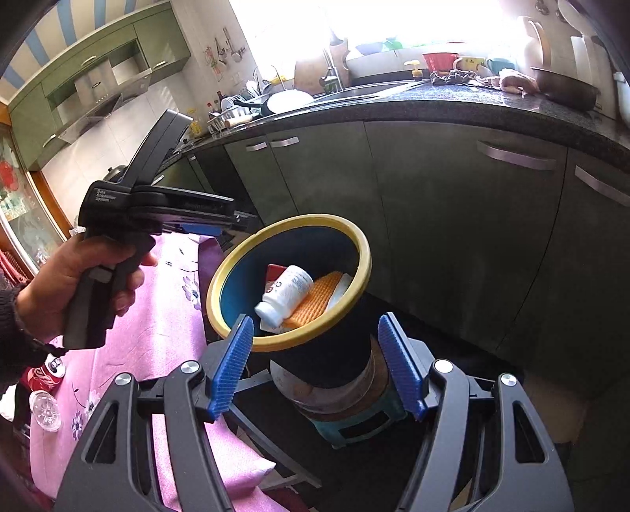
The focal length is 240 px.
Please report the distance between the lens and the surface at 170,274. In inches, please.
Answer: About 13.5 in.
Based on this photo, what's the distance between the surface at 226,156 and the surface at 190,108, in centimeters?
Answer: About 156.1 cm.
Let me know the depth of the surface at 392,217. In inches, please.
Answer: About 23.0 in.
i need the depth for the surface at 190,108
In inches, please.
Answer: About 74.4 in.
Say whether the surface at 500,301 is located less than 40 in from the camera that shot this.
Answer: Yes.
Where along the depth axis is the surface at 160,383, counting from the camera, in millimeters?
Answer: About 67 mm.
